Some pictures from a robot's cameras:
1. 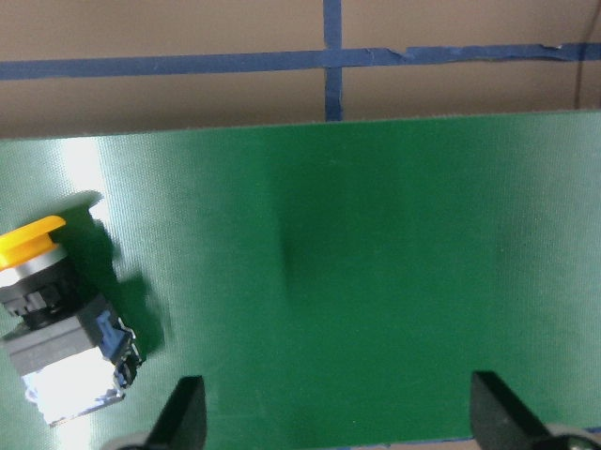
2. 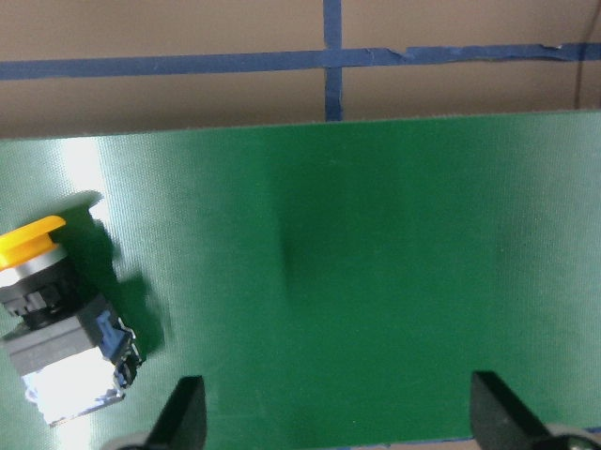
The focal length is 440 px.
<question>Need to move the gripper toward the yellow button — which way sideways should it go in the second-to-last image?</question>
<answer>left</answer>
